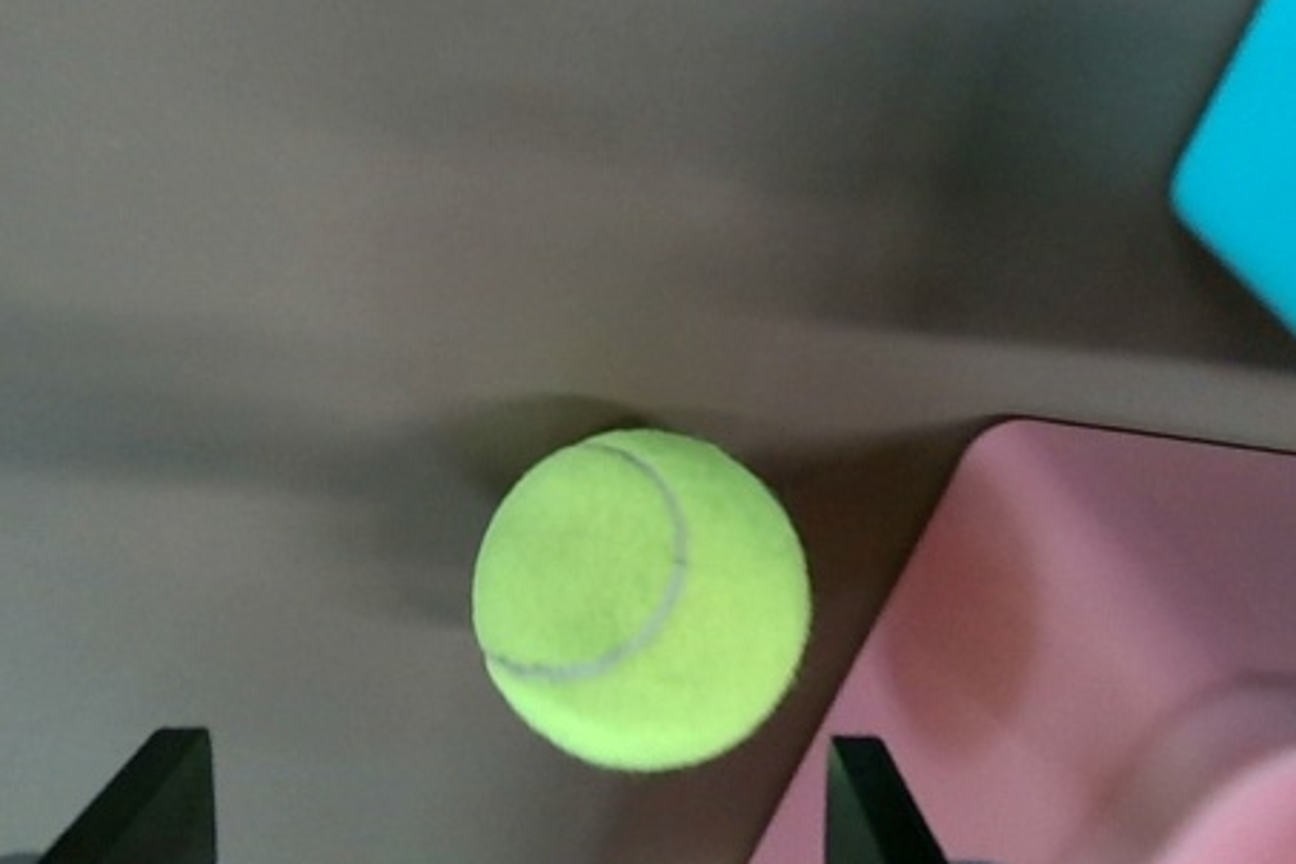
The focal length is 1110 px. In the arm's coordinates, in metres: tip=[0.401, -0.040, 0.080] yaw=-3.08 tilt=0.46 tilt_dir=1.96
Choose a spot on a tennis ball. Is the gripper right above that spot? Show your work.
Tennis ball: pixel (642, 599)
Spot straight below the gripper: (494, 523)
Offset right in the picture: about 0.024 m
Offset up in the picture: about -0.001 m
Picture right, in the arm's axes = (cos(yaw), sin(yaw)) = (cos(-3.08), sin(-3.08)) = (-0.998, -0.062)
Picture up, in the arm's axes = (-sin(yaw), cos(yaw)) = (0.062, -0.998)
Move = offset right * picture right + offset up * picture up = 0.024 * (-0.998, -0.062) + (-0.001) * (0.062, -0.998) = (-0.024, 0.000) m
Target = tip + move = (0.401, -0.040) + (-0.024, 0.000) = (0.377, -0.040) m
Distance to move = sqrt((-0.024)^2 + 0.000^2) = 0.024 m
Lined up (within 0.02 m)? 0.024 >= 0.02, so no
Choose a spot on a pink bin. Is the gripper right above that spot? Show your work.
Pink bin: pixel (1182, 679)
Spot straight below the gripper: (494, 523)
Offset right in the picture: about 0.110 m
Offset up in the picture: about -0.006 m
Picture right, in the arm's axes = (cos(yaw), sin(yaw)) = (cos(-3.08), sin(-3.08)) = (-0.998, -0.062)
Picture up, in the arm's axes = (-sin(yaw), cos(yaw)) = (0.062, -0.998)
Move = offset right * picture right + offset up * picture up = 0.110 * (-0.998, -0.062) + (-0.006) * (0.062, -0.998) = (-0.110, -0.001) m
Target = tip + move = (0.401, -0.040) + (-0.110, -0.001) = (0.291, -0.041) m
Distance to move = sqrt((-0.110)^2 + (-0.001)^2) = 0.110 m
Lined up (within 0.02 m)? 0.110 >= 0.02, so no
